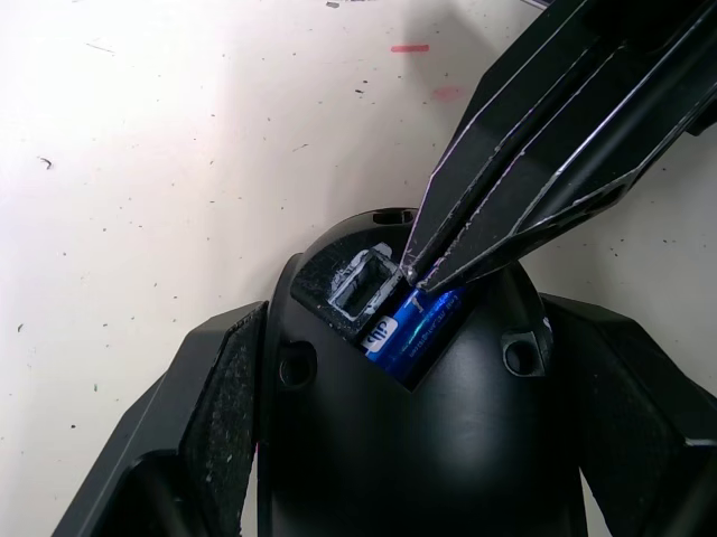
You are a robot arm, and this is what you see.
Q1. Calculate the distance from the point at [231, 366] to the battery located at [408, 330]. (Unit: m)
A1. approximately 0.031 m

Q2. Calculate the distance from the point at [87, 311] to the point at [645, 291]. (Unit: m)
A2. approximately 0.140 m

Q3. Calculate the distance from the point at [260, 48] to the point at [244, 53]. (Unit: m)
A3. approximately 0.005 m

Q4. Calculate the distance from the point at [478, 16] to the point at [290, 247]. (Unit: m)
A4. approximately 0.093 m

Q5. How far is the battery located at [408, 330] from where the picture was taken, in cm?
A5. approximately 8.0 cm

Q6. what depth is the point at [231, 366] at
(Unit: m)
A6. approximately 0.073 m

